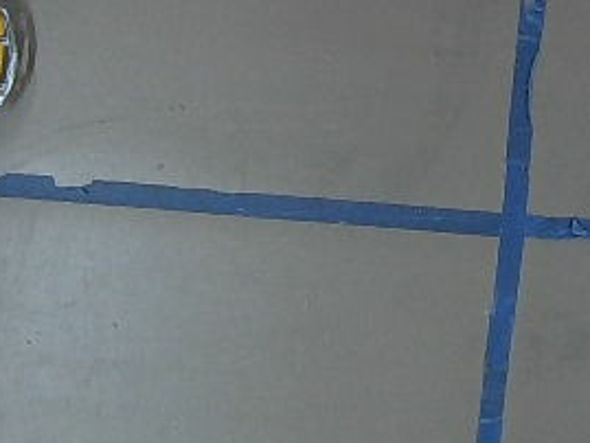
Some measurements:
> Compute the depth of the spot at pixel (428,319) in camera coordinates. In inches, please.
16.9 inches
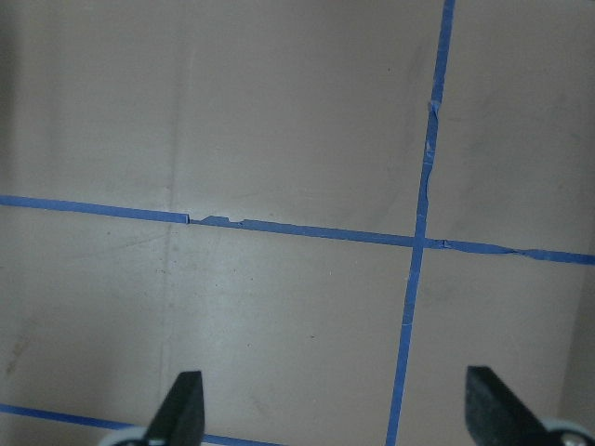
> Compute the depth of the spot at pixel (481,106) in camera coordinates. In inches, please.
15.9 inches
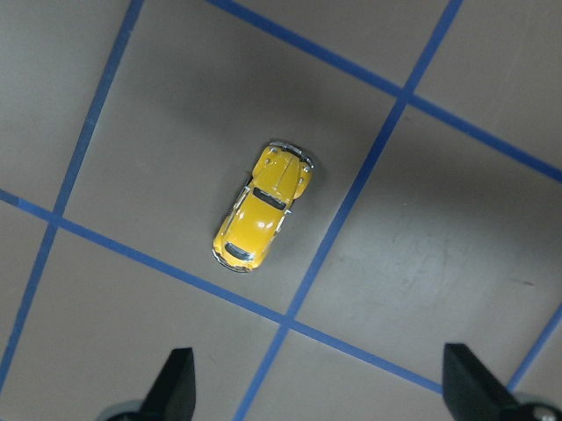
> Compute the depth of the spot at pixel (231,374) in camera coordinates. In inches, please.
16.4 inches
